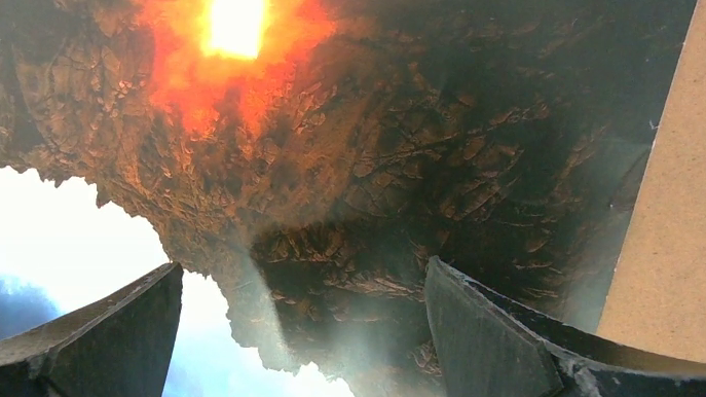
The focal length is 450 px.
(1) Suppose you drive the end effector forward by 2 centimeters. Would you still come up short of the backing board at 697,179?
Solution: no
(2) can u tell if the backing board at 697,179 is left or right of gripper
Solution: right
